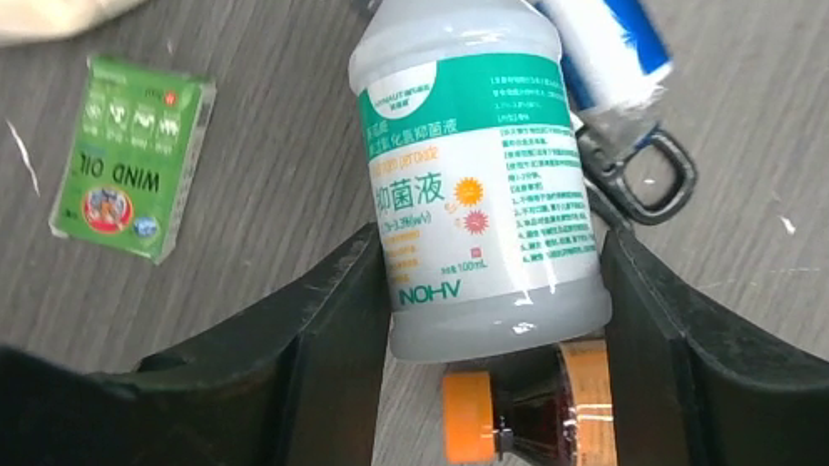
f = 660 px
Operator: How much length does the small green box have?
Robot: 5.7 centimeters
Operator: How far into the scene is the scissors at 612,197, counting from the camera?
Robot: 23.5 centimeters
